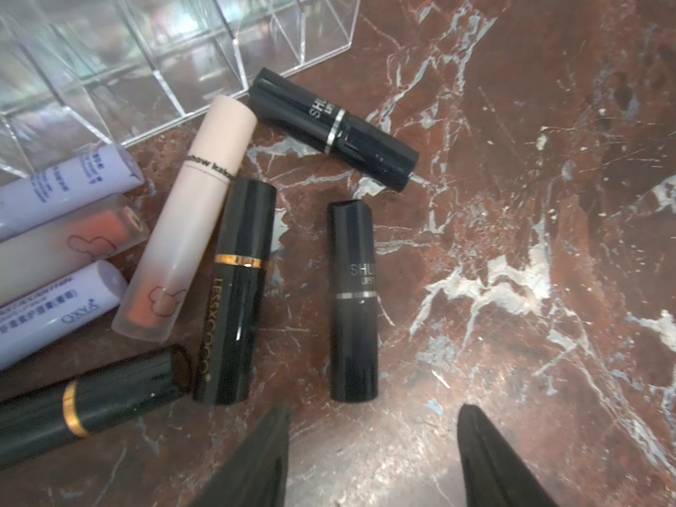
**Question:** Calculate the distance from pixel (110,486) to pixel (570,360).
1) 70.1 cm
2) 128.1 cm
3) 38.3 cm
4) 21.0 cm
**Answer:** 4

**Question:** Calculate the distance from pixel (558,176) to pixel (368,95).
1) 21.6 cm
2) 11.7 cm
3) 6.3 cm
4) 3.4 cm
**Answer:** 2

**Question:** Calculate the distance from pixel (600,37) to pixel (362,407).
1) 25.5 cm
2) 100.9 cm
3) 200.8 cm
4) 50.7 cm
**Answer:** 1

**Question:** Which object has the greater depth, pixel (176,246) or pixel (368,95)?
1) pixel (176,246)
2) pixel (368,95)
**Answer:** 2

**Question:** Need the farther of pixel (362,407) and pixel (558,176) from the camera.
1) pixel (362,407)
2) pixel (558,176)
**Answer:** 2

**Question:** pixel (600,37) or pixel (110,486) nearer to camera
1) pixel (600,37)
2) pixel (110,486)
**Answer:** 2

